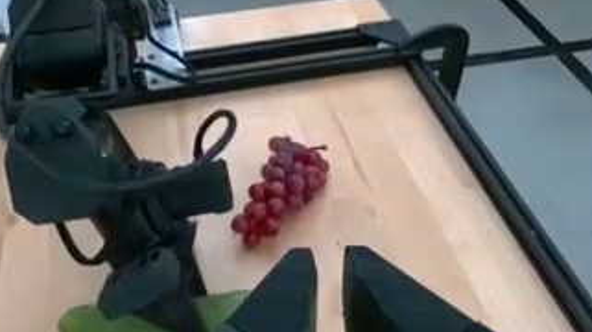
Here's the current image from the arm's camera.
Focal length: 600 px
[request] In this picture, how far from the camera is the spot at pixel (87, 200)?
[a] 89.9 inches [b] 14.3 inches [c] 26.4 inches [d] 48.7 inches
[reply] [b]
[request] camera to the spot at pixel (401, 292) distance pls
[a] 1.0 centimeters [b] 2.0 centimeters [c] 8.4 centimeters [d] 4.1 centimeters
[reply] [c]
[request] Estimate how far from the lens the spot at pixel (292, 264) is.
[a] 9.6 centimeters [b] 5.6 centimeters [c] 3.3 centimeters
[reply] [a]
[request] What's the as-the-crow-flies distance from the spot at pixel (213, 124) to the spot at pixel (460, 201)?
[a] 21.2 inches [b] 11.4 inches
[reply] [b]
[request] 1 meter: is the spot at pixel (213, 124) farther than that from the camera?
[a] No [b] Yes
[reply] [a]
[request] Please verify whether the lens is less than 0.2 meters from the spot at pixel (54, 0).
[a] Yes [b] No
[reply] [b]
